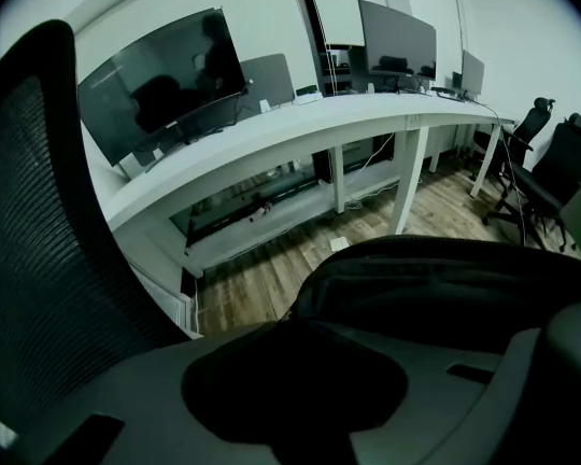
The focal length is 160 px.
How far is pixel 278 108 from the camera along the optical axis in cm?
71.6

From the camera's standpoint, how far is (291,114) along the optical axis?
0.38 m

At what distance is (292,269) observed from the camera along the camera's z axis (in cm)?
99.0

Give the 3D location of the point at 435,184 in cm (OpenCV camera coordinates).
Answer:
(139.6, -49.0, 125.1)

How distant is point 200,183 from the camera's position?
0.27 m

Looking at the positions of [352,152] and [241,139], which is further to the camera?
[352,152]

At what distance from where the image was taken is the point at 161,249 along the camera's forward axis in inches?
35.71

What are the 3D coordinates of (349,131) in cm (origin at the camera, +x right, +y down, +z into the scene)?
(12.4, -21.8, 31.2)

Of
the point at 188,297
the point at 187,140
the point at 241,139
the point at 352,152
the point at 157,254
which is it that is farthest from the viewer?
the point at 352,152

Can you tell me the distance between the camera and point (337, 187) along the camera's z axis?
110.0cm

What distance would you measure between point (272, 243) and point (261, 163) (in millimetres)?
911

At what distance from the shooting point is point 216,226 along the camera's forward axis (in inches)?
55.96

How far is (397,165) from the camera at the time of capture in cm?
153.5

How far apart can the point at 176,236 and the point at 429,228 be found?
6.437 feet

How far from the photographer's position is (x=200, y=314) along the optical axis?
35.55 inches

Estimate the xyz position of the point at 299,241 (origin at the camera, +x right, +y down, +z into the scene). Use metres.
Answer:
(0.064, 0.064, 1.137)

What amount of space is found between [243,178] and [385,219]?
112.5cm

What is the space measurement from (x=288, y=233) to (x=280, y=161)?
919 mm

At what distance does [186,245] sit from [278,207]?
884mm

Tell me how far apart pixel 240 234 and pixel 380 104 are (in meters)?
1.18

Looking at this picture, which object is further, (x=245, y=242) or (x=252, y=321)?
(x=245, y=242)

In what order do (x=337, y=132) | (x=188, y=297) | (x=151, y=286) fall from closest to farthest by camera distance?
(x=337, y=132) < (x=151, y=286) < (x=188, y=297)
